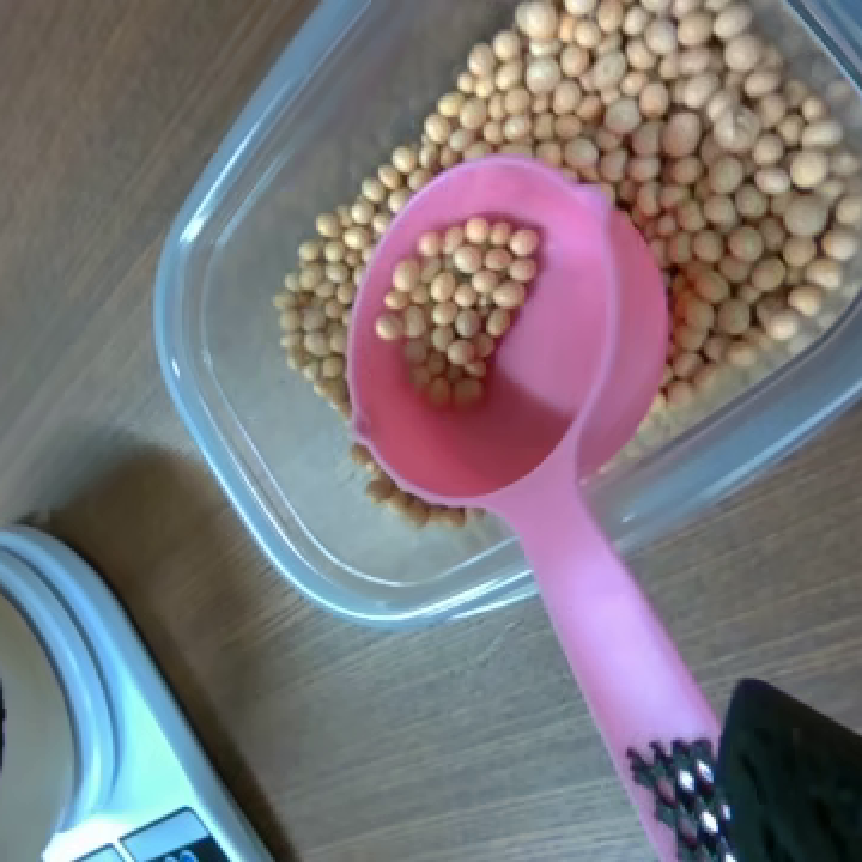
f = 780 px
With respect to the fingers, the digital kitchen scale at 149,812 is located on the left.
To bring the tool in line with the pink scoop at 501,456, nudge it right.
